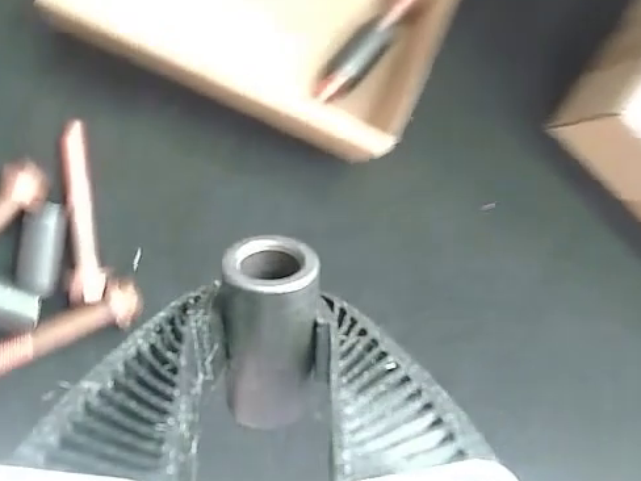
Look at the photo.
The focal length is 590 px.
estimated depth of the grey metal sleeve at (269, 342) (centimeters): 11.9
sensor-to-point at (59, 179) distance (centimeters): 26.4
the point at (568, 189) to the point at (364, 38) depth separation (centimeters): 6.2
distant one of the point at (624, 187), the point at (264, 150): point at (624, 187)
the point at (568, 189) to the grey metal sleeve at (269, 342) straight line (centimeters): 27.8
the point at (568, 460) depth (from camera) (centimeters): 35.5
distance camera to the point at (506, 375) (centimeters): 34.1
